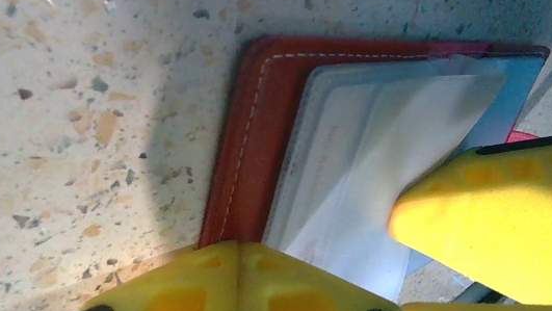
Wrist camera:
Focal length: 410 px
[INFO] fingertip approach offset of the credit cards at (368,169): 2.5 centimeters
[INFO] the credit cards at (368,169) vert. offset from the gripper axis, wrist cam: up 1.0 centimeters
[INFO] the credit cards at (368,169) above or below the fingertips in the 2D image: above
